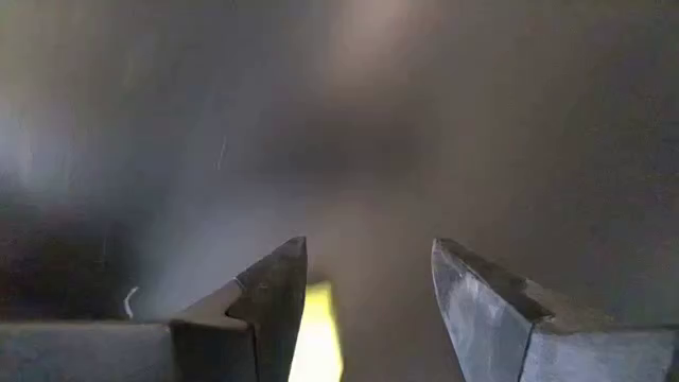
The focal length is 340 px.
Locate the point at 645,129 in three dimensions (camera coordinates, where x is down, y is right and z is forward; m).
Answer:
(-0.036, 0.168, 0.189)

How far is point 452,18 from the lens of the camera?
0.537 ft

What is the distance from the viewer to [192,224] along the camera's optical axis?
0.567 ft

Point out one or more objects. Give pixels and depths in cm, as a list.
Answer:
- yellow block (319, 339): 19.5 cm

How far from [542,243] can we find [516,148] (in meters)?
0.060

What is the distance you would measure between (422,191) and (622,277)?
143mm

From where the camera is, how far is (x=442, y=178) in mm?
182

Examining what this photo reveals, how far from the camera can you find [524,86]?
175 millimetres

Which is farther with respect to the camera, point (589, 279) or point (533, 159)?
point (589, 279)

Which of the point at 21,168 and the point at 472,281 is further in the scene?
the point at 21,168

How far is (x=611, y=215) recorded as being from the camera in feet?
0.653

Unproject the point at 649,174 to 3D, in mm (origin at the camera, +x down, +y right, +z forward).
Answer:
(-11, 177, 195)

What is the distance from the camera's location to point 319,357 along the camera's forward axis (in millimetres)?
198

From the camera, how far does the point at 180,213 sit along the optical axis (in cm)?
17.1

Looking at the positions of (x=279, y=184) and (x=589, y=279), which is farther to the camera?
(x=589, y=279)

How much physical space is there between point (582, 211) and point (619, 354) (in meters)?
0.184

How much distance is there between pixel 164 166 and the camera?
0.541 ft

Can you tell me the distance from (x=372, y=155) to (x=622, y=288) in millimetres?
181
